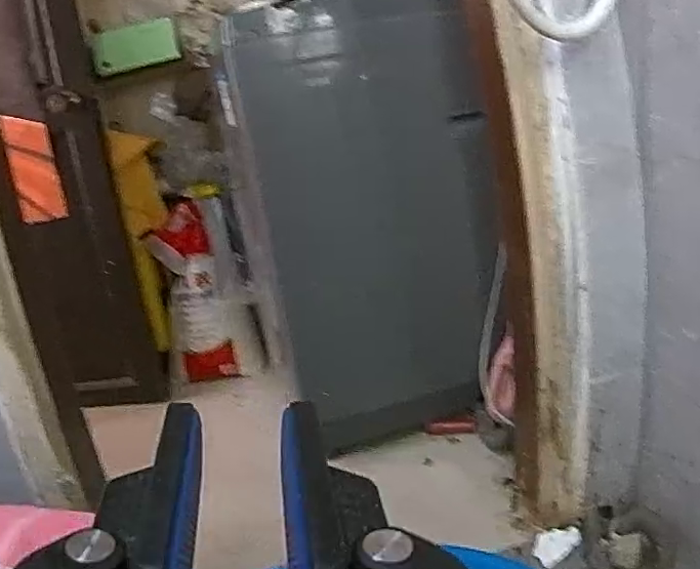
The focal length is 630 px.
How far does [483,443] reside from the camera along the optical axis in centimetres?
116.6

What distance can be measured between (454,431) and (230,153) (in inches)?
29.13

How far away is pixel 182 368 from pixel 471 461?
33.44 inches

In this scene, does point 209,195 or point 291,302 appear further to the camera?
point 209,195

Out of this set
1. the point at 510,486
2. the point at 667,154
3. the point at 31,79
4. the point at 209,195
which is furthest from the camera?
the point at 209,195

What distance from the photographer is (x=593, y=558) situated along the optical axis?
806 millimetres

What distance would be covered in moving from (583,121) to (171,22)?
1.316 metres

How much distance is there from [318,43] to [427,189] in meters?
0.312

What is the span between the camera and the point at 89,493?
0.784 meters

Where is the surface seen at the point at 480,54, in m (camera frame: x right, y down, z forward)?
(0.182, -0.301, 0.791)

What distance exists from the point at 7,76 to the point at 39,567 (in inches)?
60.44

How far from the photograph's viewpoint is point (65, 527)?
0.303 m

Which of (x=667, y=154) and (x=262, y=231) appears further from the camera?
(x=262, y=231)

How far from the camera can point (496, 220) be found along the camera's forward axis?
3.729 ft

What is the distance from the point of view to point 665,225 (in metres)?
0.704

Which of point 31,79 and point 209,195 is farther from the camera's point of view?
point 209,195

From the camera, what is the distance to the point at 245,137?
1025 millimetres

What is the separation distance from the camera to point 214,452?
129.2 cm

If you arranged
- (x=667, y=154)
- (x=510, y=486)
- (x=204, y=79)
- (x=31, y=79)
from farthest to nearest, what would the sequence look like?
(x=204, y=79) → (x=31, y=79) → (x=510, y=486) → (x=667, y=154)

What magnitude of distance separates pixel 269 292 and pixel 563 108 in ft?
2.357

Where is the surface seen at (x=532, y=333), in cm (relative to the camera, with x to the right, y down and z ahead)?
(25.3, 6.7, 84.3)

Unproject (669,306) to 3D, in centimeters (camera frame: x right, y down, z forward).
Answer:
(40.8, 2.9, 72.5)

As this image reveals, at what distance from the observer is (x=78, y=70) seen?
1.329 meters
